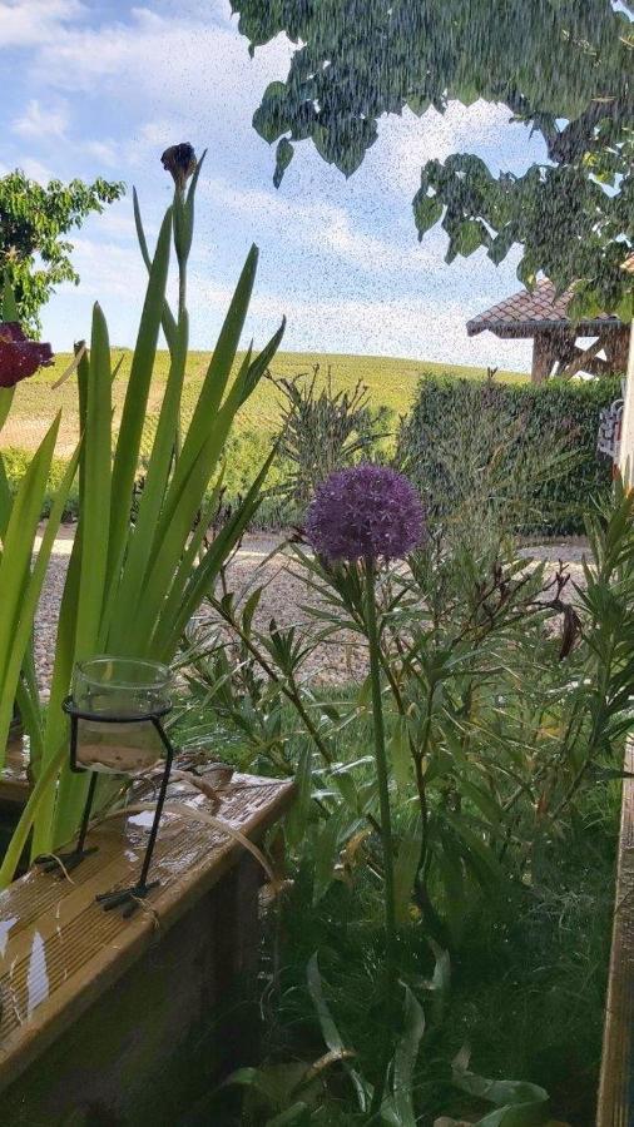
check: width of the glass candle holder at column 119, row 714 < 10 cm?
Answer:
Yes.
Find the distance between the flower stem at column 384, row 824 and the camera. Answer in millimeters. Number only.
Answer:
1206
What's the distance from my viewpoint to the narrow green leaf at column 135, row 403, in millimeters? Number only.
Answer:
1211
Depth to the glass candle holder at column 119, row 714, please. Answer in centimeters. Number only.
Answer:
109.0
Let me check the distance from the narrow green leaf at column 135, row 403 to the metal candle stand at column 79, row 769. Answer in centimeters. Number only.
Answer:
29.7
